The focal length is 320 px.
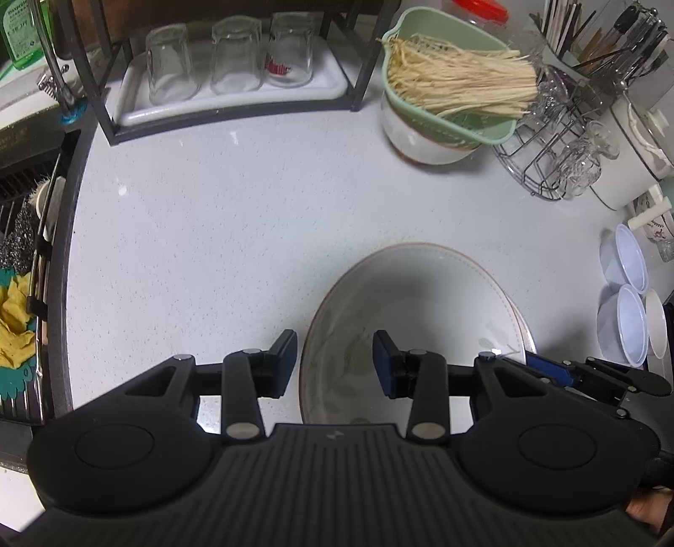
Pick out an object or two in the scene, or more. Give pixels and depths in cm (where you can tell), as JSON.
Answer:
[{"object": "wire glass rack", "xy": [556, 147]}, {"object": "sink", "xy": [15, 149]}, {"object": "tray", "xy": [236, 96], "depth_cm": 28.8}, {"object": "large white bowl", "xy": [421, 303], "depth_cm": 21.1}]

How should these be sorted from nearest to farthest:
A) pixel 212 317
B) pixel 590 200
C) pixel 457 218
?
pixel 212 317, pixel 457 218, pixel 590 200

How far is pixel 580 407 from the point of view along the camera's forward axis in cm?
5.5

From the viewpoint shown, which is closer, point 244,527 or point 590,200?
point 244,527

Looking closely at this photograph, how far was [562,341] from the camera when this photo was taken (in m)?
0.290

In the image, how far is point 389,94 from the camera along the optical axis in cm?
23.6

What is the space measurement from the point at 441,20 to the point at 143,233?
0.352 m

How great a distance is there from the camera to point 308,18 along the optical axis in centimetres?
27.5

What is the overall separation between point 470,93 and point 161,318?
1.064ft

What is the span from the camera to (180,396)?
69 millimetres

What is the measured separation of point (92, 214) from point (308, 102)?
0.839 ft

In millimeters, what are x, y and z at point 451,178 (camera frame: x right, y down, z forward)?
(133, -99, 337)

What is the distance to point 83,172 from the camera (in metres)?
0.242

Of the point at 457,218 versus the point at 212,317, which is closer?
the point at 212,317

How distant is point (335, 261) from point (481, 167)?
0.789 ft

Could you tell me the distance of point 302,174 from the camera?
29.4 centimetres

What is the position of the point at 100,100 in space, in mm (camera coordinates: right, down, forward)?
(-226, -158, 208)

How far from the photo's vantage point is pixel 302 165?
0.297m
